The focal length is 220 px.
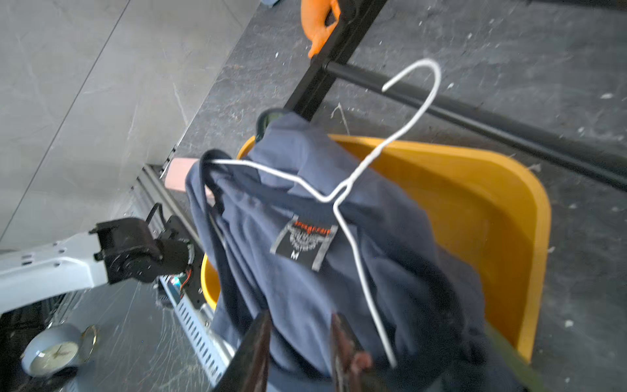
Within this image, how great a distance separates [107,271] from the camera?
303 millimetres

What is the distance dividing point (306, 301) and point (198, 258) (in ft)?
1.11

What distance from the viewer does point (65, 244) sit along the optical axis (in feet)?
0.94

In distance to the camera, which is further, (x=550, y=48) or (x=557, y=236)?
(x=550, y=48)

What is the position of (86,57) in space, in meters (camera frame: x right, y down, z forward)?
(-0.424, -0.255, 0.431)

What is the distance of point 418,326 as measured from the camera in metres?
0.13

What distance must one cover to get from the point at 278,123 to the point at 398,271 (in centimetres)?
18.2

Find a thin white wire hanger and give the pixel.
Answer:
(355,175)

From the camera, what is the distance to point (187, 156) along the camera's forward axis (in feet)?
1.71

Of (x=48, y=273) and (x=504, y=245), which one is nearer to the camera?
(x=504, y=245)

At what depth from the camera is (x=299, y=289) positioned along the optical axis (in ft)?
0.52

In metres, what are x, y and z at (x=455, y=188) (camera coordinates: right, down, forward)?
(0.169, -0.009, 0.243)

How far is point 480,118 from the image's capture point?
0.26 m

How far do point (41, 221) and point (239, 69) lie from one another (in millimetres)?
559

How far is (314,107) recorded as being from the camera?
14.68 inches

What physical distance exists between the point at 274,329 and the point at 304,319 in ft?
0.07

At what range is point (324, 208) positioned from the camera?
17.8 cm

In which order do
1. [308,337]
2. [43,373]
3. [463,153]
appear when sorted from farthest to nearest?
1. [43,373]
2. [463,153]
3. [308,337]
